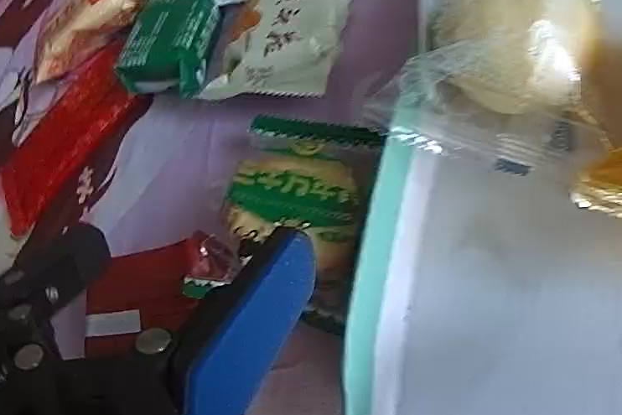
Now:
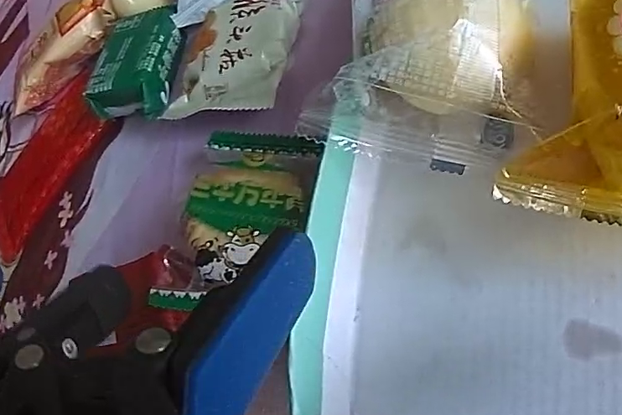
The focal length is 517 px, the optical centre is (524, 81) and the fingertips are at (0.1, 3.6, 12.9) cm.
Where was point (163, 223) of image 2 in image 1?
[196, 208]
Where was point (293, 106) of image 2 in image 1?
[343, 95]
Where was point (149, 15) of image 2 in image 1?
out of view
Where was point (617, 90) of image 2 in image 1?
out of view
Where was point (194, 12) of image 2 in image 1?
out of view
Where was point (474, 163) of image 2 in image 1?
[539, 165]
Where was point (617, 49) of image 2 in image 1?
out of view
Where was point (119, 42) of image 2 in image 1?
[154, 15]
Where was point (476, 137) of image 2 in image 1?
[544, 139]
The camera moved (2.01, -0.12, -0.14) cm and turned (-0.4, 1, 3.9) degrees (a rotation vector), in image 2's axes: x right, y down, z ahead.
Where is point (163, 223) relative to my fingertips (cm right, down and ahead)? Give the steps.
Match in image 1: (196, 208)
Lens distortion: too large to triangulate
Estimated depth: about 17.4 cm
Right of the camera: about -15.3 cm
Down from the camera: about 6.0 cm
Offset = (right, down, depth) - fingertips = (-15.3, 6.0, 17.4) - (0.1, 3.6, 12.9) = (-15.4, 2.4, 4.5) cm
Between the fingers? no
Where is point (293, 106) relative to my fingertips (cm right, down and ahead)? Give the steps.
Match in image 1: (343, 95)
Lens distortion: too large to triangulate
Estimated depth: about 20.5 cm
Right of the camera: about -9.8 cm
Down from the camera: about 1.1 cm
Offset = (right, down, depth) - fingertips = (-9.8, 1.1, 20.5) - (0.1, 3.6, 12.9) = (-9.9, -2.5, 7.6) cm
Between the fingers? no
